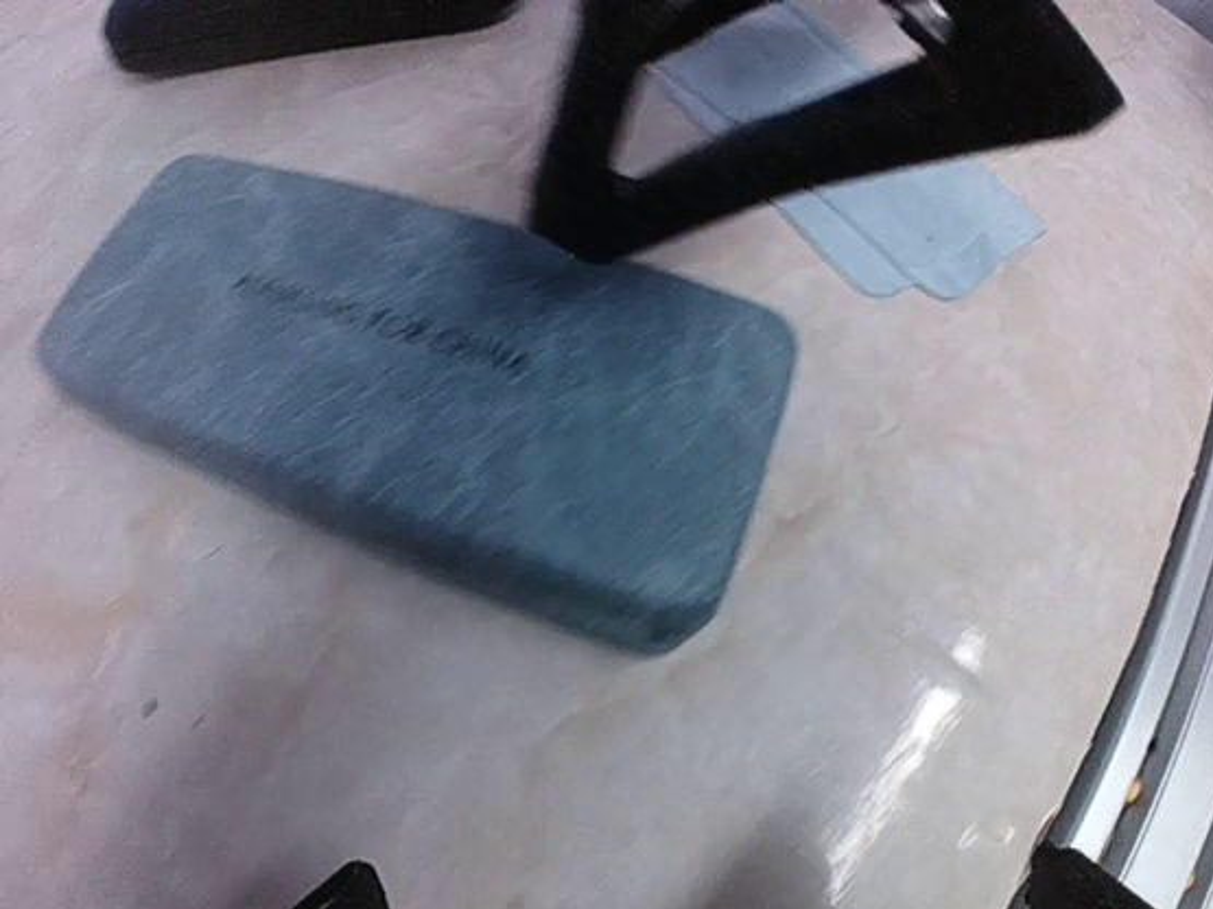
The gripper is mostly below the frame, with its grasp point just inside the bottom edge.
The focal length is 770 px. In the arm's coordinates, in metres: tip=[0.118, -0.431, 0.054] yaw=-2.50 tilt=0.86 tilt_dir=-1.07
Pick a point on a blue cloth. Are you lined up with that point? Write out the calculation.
Blue cloth: pixel (934, 228)
Going straight down, the gripper lands at: (671, 883)
Gap right in the image ~ 0.078 m
Gap up in the image ~ 0.169 m
Image right, in the arm's axes = (cos(yaw), sin(yaw)) = (cos(-2.50), sin(-2.50)) = (-0.801, -0.598)
Image up, in the arm's axes = (-sin(yaw), cos(yaw)) = (0.598, -0.801)
Move = gap right * image right + gap up * image up = 0.078 * (-0.801, -0.598) + 0.169 * (0.598, -0.801) = (0.039, -0.182) m
Goal = tip + move = (0.118, -0.431) + (0.039, -0.182) = (0.157, -0.613) m
Distance to move = sqrt(0.039**2 + (-0.182)**2) = 0.186 m
Lined up (within 0.02 m)? 0.186 >= 0.02, so no
